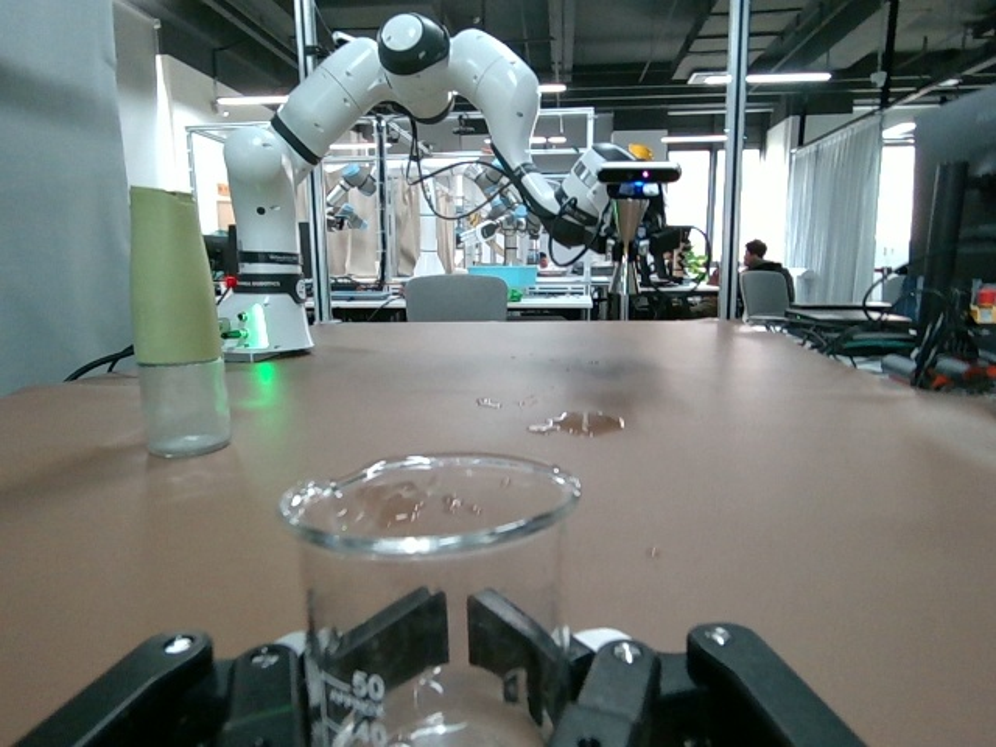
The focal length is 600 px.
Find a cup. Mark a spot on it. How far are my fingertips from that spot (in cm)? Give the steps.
Where the fingertips would meet: at (461, 595), depth ≈ 16.4 cm
Cup: at (433, 564), depth ≈ 9.2 cm
Forward = object depth − fingertip depth = 9.2 − 16.4 = -7.2 cm
Right of the fingertips ≈ 0.0 cm
Down from the fingertips ≈ -3.1 cm
Straight-line distance = √(forward² + right² + down²) = √((-7.2)² + 0.0² + (-3.1)²) = 7.8 cm
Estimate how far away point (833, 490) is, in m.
0.437
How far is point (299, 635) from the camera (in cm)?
14.2
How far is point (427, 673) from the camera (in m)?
0.099
